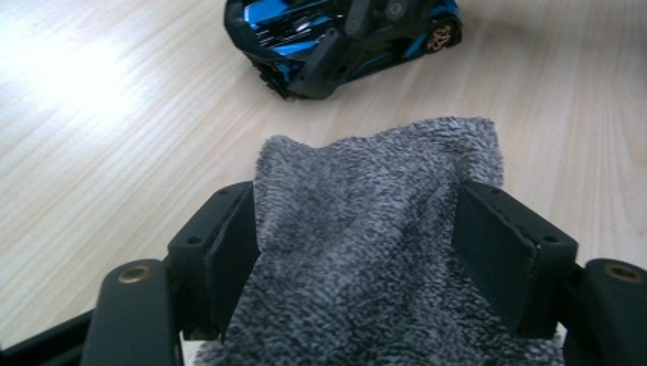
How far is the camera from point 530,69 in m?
0.211

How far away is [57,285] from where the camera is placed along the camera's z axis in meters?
0.141

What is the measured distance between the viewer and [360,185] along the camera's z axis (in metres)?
0.138

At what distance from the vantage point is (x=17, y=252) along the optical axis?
148 mm

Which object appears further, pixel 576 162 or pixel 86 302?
pixel 576 162

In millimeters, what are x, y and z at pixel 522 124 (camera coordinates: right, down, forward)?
(113, -34, 188)

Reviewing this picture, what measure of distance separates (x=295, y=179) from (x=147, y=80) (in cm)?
12.8

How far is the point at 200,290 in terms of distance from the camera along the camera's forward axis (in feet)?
0.225

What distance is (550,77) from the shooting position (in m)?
0.208

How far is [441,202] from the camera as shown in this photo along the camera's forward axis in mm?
130

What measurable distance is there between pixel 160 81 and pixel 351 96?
118 millimetres

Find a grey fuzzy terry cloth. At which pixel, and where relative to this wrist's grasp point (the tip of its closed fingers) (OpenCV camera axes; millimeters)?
(366, 250), offset (4, 14, -10)

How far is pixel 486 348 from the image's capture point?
0.318 feet

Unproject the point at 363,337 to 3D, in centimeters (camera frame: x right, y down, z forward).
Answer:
(1.1, 4.4, 9.4)

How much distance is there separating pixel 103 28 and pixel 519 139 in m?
0.280

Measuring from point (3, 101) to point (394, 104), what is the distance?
23.0 cm

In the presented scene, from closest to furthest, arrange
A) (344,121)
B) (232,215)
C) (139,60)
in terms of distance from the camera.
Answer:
(232,215)
(344,121)
(139,60)

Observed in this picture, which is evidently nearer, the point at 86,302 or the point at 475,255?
the point at 475,255
